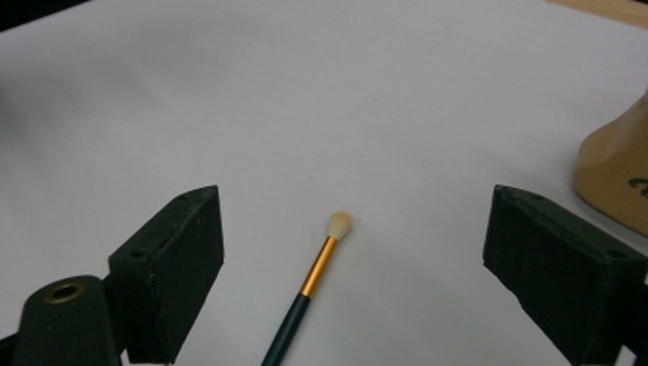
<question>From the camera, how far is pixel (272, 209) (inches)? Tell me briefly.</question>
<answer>From the lens, pixel (272, 209) is about 8.2 inches away.</answer>
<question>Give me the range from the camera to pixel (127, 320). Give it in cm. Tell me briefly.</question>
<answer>Pixel (127, 320) sits 6.4 centimeters from the camera.</answer>
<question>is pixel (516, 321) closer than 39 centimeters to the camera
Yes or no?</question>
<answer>yes</answer>
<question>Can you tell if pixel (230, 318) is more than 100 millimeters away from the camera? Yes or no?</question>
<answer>yes</answer>
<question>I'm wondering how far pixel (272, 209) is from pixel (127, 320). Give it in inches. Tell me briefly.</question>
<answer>The distance from pixel (127, 320) to pixel (272, 209) is 5.7 inches.</answer>
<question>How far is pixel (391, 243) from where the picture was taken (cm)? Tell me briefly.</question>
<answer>The z-distance from the camera to pixel (391, 243) is 19.0 centimeters.</answer>
